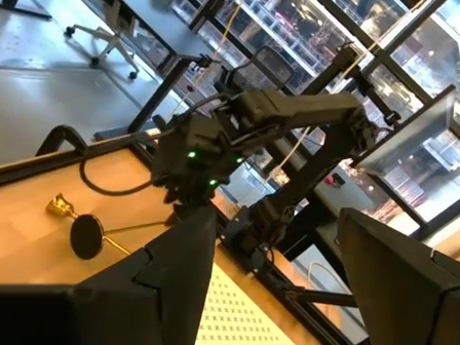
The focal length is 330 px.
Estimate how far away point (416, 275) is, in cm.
6.5
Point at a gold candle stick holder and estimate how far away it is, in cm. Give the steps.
Location: (88, 236)
Edges: (71, 245), (98, 219)
Size in the image = √((98 − 71)² + (245 − 219)²) = 37 px
Actual size ≈ 5.7 cm
Distance = focal length × actual size / size in the image = 330 × 5.7 / 37 = 50.8 cm
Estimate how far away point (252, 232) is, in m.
0.78
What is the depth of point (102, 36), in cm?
305.9
